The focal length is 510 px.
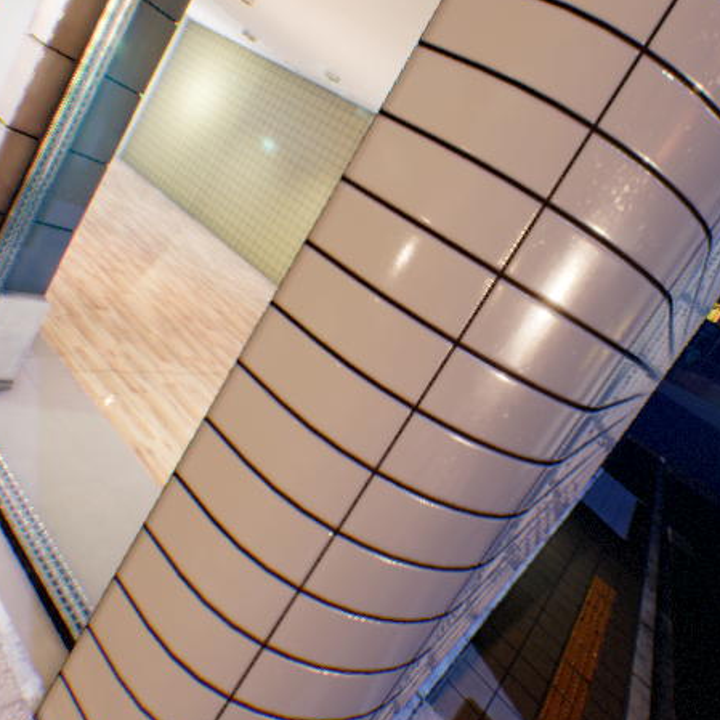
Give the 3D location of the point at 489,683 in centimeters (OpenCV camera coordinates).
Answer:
(107, 260, 430)

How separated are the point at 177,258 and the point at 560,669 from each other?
873cm

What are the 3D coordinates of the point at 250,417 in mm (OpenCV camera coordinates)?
(-411, 214, 2081)

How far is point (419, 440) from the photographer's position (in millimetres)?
1861

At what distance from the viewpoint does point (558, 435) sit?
2.02 m

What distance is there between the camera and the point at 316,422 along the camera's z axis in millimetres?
1936

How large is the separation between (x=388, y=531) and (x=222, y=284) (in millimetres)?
8713

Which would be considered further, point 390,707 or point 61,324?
point 61,324

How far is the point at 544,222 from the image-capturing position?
1619 mm

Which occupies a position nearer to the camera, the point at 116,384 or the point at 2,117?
the point at 2,117

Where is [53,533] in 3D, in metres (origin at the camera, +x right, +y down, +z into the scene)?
(-1.89, 1.06, 3.57)

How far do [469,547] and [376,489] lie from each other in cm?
52

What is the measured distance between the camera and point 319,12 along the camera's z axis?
5965mm

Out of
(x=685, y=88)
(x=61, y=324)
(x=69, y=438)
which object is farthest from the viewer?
(x=61, y=324)

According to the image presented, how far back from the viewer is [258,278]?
11886mm

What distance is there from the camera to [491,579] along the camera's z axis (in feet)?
10.9

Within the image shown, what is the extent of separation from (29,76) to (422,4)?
2902 millimetres

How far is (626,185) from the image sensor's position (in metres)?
1.57

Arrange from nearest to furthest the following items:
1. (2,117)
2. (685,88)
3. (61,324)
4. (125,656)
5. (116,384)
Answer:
1. (685,88)
2. (125,656)
3. (2,117)
4. (116,384)
5. (61,324)

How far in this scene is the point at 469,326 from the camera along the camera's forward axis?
1734mm

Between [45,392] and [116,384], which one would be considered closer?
[45,392]

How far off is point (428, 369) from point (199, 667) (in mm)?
1505

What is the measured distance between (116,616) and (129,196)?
1169 centimetres
